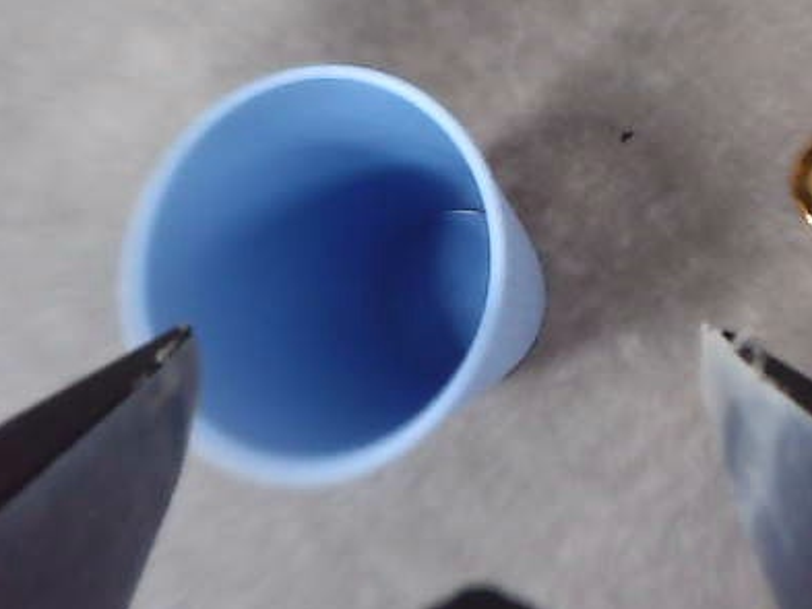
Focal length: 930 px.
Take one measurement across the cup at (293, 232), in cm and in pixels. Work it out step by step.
True span ~ 8.4 cm
Edges: (212, 108), (426, 435)
Span in pixels = sqrt((426 - 212)**2 + (435 - 108)**2) = 391 px
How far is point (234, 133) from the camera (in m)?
0.21
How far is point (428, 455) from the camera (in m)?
0.28
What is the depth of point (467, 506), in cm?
27.3
